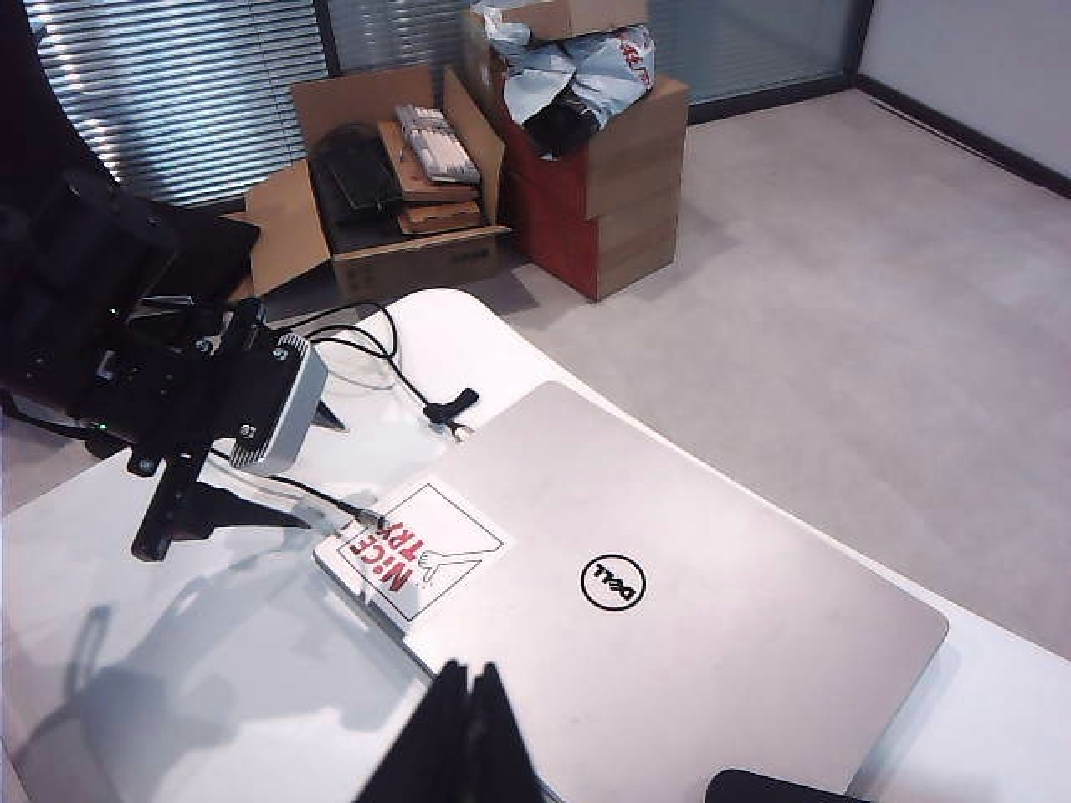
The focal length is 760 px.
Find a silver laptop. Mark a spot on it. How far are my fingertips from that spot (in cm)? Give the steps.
Where the fingertips would meet: pixel (474, 695), depth ≈ 9.6 cm
Silver laptop: pixel (675, 631), depth ≈ 44.2 cm
Forward = object depth - fingertip depth = 44.2 - 9.6 = 34.6 cm
Right of the fingertips ≈ 8.4 cm
Down from the fingertips ≈ 9.8 cm
Distance = √(forward² + right² + down²) = √(34.6² + 8.4² + 9.8²) = 36.9 cm
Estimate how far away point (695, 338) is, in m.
1.740
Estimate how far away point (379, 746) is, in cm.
41.7
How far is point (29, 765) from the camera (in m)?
0.414
